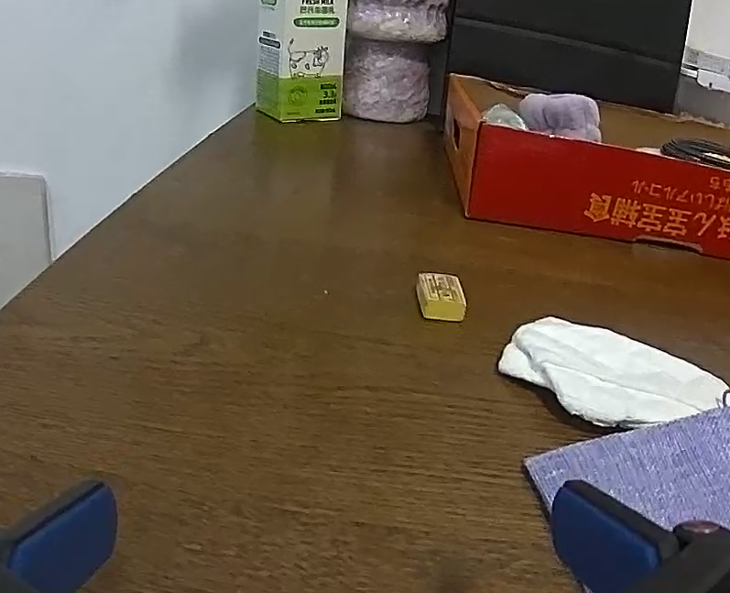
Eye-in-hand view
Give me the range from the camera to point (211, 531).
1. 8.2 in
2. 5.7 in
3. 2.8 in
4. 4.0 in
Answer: 1.
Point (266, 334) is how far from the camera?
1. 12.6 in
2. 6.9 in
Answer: 1.
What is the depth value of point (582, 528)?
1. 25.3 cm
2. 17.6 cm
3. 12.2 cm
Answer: 3.
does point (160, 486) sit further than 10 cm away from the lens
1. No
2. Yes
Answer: 2.
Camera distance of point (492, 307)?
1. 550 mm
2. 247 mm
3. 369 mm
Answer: 3.
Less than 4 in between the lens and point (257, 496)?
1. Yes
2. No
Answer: 2.
